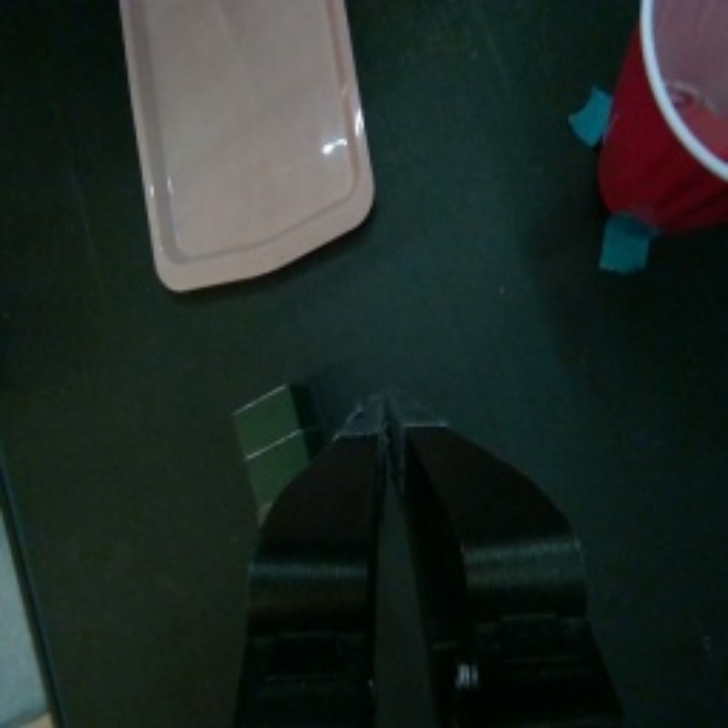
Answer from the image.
proximity winner the point at (35, 92) vs the sushi roll at (280, 433): the sushi roll at (280, 433)
the point at (550, 186) camera depth: 10 in
the sushi roll at (280, 433) distance from the point at (291, 356): 2 in
depth at the point at (27, 413): 12 in
the point at (132, 641) distance to camera: 11 in
deeper object, the point at (544, 558) vs the point at (561, 66): the point at (561, 66)
